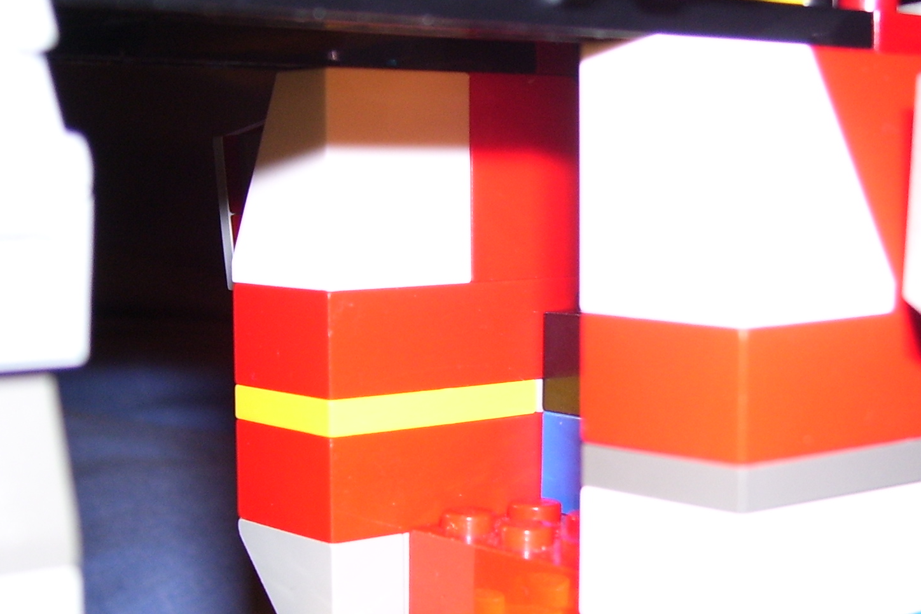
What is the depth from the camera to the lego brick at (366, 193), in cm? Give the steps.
Edges: (248, 188), (471, 188)
True size across the view ~ 2.1 cm
Size in pixels = 471 - 248 = 223 px
Focal length ~ 1750 px
Depth = focal length * true size / size in pixels = 1750 * 2.1 / 223 = 16.5 cm
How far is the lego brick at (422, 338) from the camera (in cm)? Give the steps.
Edges: (234, 302), (571, 295)
True size across the view ~ 3.3 cm
Size in pixels = sqrt((571 - 234)**2 + (302 - 295)**2) = 337 px
Depth = focal length * true size / size in pixels = 1750 * 3.3 / 337 = 17.1 cm
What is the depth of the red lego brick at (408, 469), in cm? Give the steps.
Edges: (237, 482), (541, 474)
True size across the view ~ 2.9 cm
Size in pixels = sqrt((541 - 237)**2 + (482 - 474)**2) = 304 px
Depth = focal length * true size / size in pixels = 1750 * 2.9 / 304 = 16.7 cm
